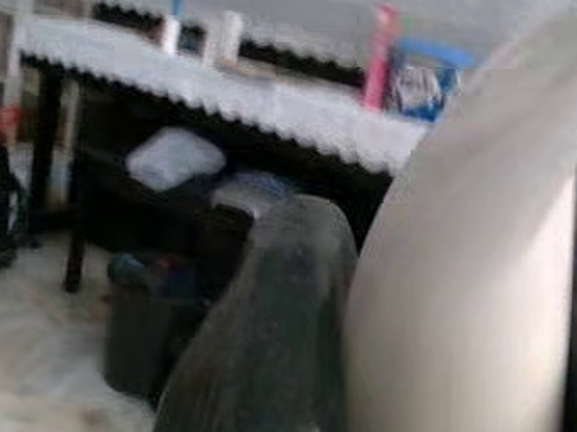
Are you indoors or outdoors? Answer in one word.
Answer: Indoors
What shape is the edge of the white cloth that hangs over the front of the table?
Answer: It is scalloped, with a row of small rounded curves.
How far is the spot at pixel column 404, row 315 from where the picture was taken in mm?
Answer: Roughly 63mm from the viewpoint.
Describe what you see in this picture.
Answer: A blurry view of a room shows a dark table with a white scalloped cloth and several items on top, a dark bin on the pale floor, and large dark and pale rounded shapes close to the camera.
